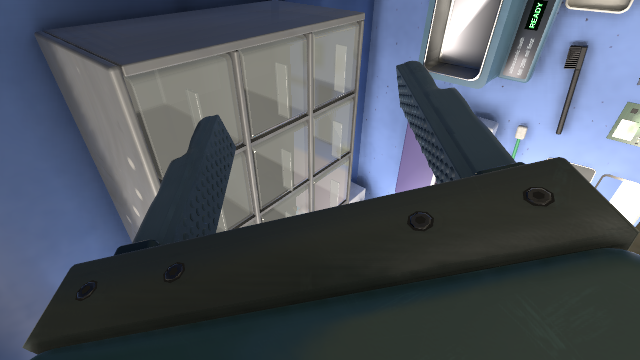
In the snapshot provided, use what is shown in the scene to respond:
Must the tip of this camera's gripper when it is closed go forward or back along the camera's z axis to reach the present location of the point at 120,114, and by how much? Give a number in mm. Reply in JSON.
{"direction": "forward", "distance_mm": 85}

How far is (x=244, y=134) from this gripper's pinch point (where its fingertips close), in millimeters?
190

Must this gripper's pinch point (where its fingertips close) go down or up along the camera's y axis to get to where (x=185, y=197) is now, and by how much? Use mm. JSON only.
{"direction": "down", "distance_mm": 38}

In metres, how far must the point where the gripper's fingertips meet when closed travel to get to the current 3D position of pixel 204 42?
0.168

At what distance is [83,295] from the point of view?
68 mm

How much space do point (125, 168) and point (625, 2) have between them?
0.654 meters

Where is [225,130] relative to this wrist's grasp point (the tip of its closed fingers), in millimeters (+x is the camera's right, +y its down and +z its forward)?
(-39, 10, 1)

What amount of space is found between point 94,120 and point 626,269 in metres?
0.351

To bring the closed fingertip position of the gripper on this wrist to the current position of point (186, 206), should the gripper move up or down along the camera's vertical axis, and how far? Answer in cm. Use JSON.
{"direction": "down", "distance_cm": 4.1}

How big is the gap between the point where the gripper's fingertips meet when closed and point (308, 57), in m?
0.228

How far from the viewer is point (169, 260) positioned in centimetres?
7.0

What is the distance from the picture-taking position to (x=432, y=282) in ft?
0.170

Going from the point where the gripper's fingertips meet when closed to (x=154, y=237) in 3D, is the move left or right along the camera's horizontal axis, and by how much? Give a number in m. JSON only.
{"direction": "left", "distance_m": 0.044}

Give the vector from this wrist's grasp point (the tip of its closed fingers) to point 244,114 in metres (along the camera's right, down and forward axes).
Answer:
(-0.068, -0.030, 0.162)

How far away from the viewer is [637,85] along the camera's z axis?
47.3 cm

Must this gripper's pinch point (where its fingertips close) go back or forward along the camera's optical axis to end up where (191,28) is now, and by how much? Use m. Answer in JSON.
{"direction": "forward", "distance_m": 0.161}

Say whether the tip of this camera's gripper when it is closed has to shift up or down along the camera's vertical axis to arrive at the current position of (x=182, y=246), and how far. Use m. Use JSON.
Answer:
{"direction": "down", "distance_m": 0.047}

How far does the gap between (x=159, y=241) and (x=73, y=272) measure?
2.2 centimetres

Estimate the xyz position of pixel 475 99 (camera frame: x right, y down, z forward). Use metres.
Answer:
(0.301, -0.156, 0.627)

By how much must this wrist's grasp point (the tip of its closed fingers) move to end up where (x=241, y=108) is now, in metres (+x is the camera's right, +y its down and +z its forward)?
(-0.070, -0.035, 0.159)
